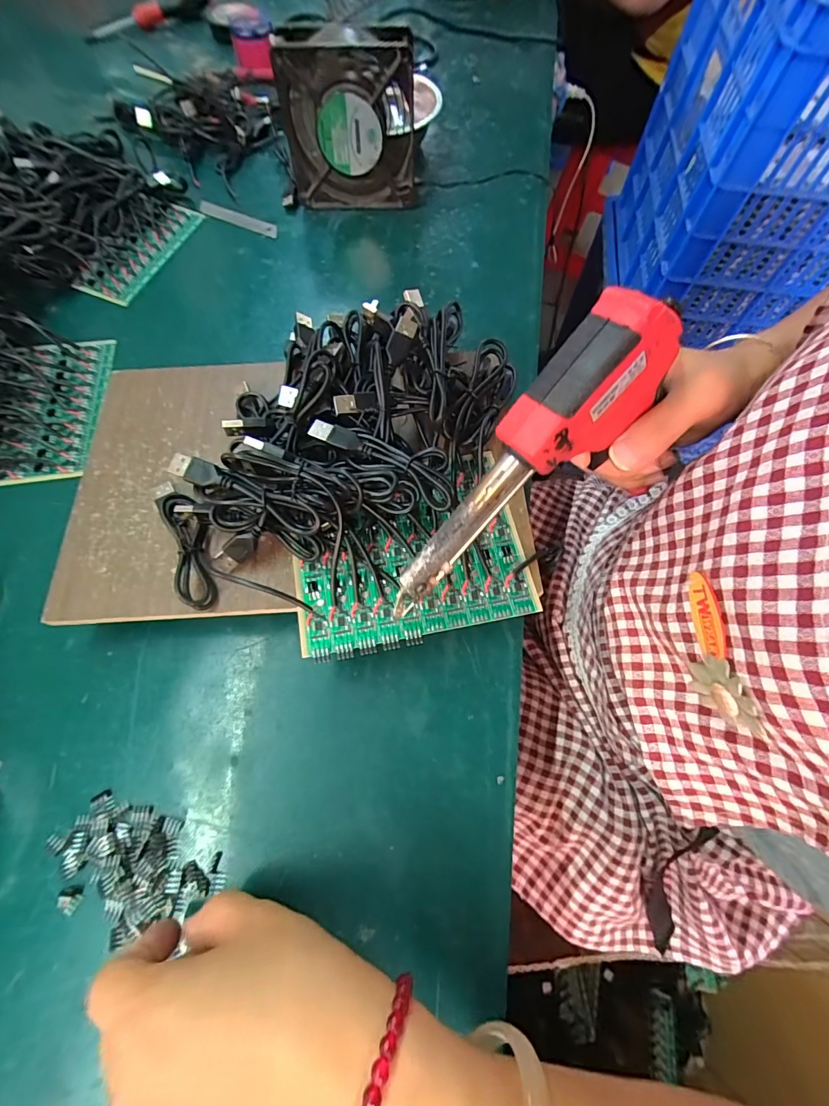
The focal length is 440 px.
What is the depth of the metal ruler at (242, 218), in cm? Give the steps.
Edge pixels: (199, 206), (277, 233)
Actual size ≈ 8.8 cm
Size in the image = √((277 - 199)² + (233 - 206)²) = 83 px
Depth = focal length · actual size / size in the image = 440 · 8.8 / 83 = 46.7 cm
